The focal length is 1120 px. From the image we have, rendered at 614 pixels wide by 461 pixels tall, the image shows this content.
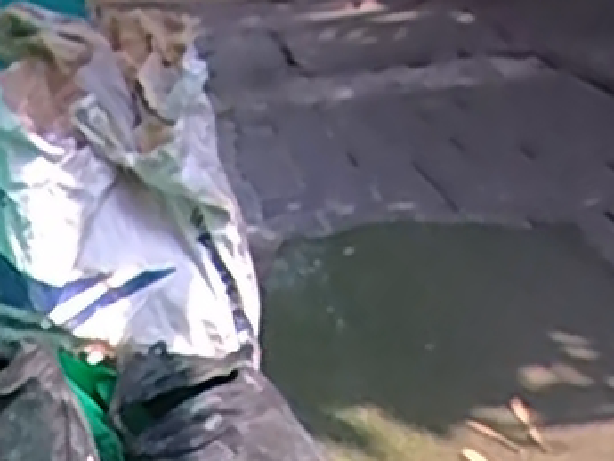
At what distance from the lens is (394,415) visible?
1293 mm

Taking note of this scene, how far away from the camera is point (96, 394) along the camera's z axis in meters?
0.89

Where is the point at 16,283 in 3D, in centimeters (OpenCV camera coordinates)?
(-23.8, 4.4, 91.3)

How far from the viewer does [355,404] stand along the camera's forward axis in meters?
1.30

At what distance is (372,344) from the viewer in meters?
1.47

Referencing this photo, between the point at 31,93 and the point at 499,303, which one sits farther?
the point at 499,303

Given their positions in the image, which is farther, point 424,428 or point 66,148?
point 424,428

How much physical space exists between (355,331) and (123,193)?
23.96 inches

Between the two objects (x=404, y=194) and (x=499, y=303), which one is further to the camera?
(x=404, y=194)

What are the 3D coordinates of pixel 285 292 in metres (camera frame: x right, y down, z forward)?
(-0.033, 0.095, 1.705)

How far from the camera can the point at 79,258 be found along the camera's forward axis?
2.988 ft

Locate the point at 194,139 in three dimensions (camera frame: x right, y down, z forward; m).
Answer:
(-0.093, -0.075, 0.927)

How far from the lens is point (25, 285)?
903 millimetres

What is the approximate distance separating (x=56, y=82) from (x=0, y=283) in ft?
0.57

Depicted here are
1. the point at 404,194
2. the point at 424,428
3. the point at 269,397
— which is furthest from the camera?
the point at 404,194

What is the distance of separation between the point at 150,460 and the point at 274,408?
0.10 meters

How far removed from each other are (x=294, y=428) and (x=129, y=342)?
0.20 meters

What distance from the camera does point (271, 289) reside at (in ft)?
5.66

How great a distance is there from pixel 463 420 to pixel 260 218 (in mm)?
965

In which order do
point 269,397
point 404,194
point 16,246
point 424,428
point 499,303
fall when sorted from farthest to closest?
point 404,194 → point 499,303 → point 424,428 → point 16,246 → point 269,397

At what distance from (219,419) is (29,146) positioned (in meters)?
0.27

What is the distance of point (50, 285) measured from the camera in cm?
90.0

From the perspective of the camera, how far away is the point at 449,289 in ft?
5.23
